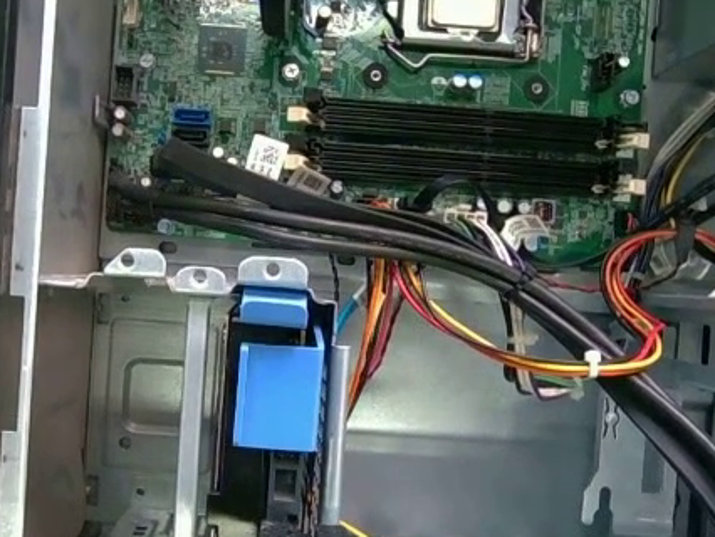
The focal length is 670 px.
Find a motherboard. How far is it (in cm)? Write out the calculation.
Pixel: (353, 36)
Edges: (116, 47), (645, 71)
Span in the image = √((645 − 116)² + (71 − 47)²) = 530 px
Physical span ≈ 24.5 cm
Depth = focal length × physical span / span in the image = 670 × 24.5 / 530 = 31.0 cm
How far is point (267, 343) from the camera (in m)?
0.168
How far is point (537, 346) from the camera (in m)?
0.313
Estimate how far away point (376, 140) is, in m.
0.299
